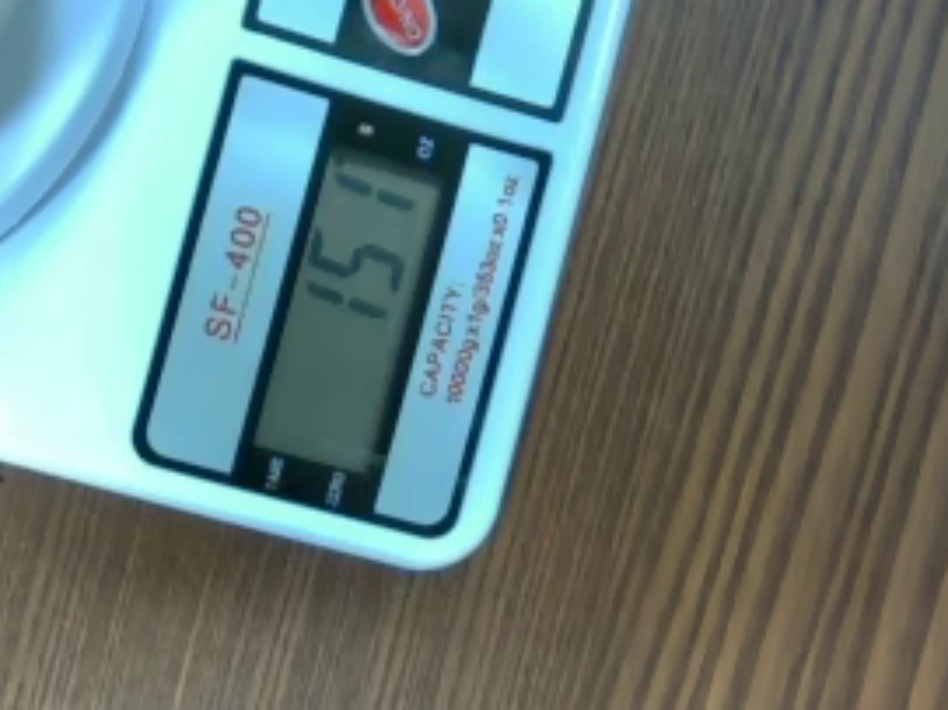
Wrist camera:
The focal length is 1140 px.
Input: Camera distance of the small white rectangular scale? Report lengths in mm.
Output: 187 mm.
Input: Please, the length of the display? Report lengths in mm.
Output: 51 mm.
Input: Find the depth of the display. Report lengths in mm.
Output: 188 mm.
